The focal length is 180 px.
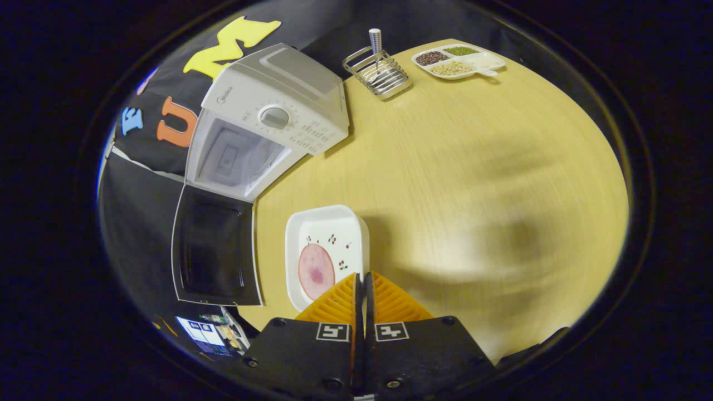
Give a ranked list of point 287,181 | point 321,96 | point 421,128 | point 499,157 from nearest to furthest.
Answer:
1. point 499,157
2. point 421,128
3. point 321,96
4. point 287,181

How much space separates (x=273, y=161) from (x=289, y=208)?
0.445 feet

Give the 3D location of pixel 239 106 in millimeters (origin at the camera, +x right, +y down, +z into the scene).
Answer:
(-144, -135, 151)

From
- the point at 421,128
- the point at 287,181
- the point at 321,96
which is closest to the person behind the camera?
the point at 421,128

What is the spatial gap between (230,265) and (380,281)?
434 mm

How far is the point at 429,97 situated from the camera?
0.19 m

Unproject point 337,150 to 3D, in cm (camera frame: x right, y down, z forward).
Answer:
(-3.3, -10.1, 28.1)

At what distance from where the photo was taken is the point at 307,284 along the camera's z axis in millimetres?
198

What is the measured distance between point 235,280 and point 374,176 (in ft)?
1.46

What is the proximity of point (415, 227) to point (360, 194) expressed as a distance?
87 mm

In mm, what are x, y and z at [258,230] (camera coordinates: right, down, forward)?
(-257, 76, 413)

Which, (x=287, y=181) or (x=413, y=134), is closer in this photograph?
(x=413, y=134)

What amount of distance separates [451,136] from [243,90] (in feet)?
0.80

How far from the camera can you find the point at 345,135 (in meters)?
0.24

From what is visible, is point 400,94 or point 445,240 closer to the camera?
point 445,240

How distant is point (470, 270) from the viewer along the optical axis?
12.6 cm

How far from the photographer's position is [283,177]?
1.276 ft

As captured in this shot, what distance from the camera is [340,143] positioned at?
11.05 inches

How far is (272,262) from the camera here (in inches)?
13.37

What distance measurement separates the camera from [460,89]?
16.5 centimetres

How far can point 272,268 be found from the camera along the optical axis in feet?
1.11

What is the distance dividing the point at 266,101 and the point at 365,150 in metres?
0.15

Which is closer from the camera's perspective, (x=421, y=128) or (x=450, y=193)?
(x=450, y=193)
